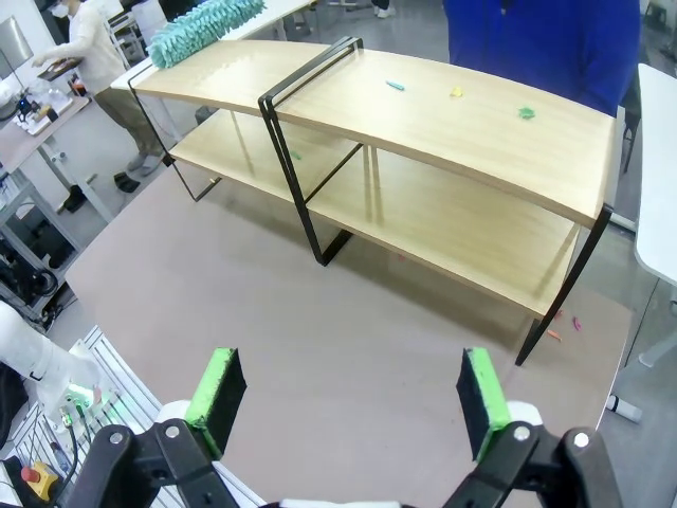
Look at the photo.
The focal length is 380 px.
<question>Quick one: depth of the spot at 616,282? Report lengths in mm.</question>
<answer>about 1446 millimetres</answer>
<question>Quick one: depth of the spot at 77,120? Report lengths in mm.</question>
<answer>about 3154 millimetres</answer>
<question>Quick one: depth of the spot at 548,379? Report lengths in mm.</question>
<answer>about 527 millimetres</answer>
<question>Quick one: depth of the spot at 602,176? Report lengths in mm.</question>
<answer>about 324 millimetres</answer>
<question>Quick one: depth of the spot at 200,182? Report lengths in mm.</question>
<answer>about 951 millimetres</answer>
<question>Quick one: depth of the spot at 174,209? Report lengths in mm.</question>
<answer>about 912 millimetres</answer>
